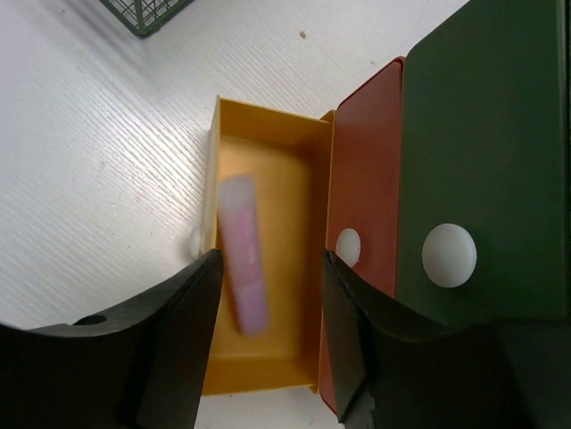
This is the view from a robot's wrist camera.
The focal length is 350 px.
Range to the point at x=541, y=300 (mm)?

92mm

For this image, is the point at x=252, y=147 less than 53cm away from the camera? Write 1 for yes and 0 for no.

1

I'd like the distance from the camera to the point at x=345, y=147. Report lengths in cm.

21.0cm

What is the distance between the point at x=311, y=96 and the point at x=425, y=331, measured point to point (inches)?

10.9in

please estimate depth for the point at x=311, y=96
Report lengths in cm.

31.2cm

